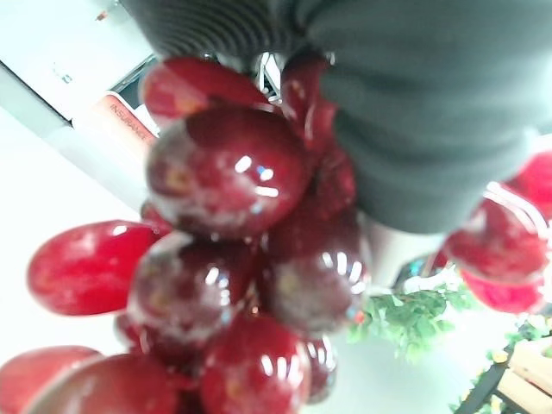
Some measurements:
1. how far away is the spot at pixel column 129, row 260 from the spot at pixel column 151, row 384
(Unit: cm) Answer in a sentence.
Taking depth into account, the spot at pixel column 151, row 384 and the spot at pixel column 129, row 260 are 3.4 cm apart.
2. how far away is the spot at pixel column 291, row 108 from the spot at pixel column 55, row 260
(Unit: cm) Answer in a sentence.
Taking depth into account, the spot at pixel column 55, row 260 and the spot at pixel column 291, row 108 are 7.9 cm apart.
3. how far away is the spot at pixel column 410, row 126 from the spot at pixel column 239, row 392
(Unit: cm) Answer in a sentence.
Taking depth into account, the spot at pixel column 239, row 392 and the spot at pixel column 410, row 126 are 6.7 cm apart.
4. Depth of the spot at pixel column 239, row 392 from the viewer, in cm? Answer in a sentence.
The range from the camera to the spot at pixel column 239, row 392 is 6.3 cm.
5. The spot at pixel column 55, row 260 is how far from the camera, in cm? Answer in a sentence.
The z-distance from the camera to the spot at pixel column 55, row 260 is 7.3 cm.
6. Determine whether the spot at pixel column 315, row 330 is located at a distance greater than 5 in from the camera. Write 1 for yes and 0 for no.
0
